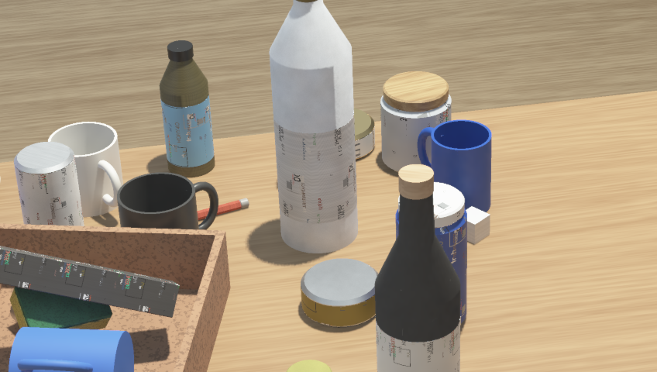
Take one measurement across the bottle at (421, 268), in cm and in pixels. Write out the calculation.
Physical size ≈ 6.3 cm
Edge pixels: (381, 268), (453, 268)
Size in pixels = 453 - 381 = 72 px
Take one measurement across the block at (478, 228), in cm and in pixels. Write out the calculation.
Physical size ≈ 3.5 cm
Edge pixels: (478, 209), (479, 240)
Size in pixels = sqrt((479 - 478)^2 + (240 - 209)^2) = 31 px
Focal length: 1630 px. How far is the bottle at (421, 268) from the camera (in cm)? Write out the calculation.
Depth = focal length * physical size / size in pixels = 1630 * 6.3 / 72 = 142.6 cm
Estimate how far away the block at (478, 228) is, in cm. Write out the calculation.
Depth = focal length * physical size / size in pixels = 1630 * 3.5 / 31 = 184.0 cm
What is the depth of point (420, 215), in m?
1.391
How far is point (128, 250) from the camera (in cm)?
175.2
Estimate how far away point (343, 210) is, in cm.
180.6
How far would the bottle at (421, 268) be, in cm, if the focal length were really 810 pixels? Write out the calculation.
Depth = focal length * physical size / size in pixels = 810 * 6.3 / 72 = 70.9 cm
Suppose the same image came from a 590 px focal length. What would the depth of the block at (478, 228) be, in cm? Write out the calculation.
Depth = focal length * physical size / size in pixels = 590 * 3.5 / 31 = 66.6 cm
